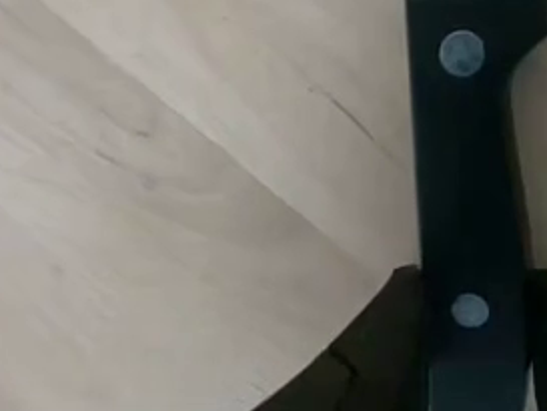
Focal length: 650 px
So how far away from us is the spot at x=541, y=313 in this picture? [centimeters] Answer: Roughly 8.3 centimeters.
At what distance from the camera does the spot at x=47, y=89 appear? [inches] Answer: It's roughly 3.8 inches from the lens.
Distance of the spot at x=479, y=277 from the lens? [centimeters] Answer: I'd say 8.2 centimeters.
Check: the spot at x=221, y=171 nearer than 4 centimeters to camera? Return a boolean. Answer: False
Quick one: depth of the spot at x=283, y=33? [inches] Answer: Its depth is about 3.2 inches.
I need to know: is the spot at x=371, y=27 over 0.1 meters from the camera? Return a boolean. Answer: False
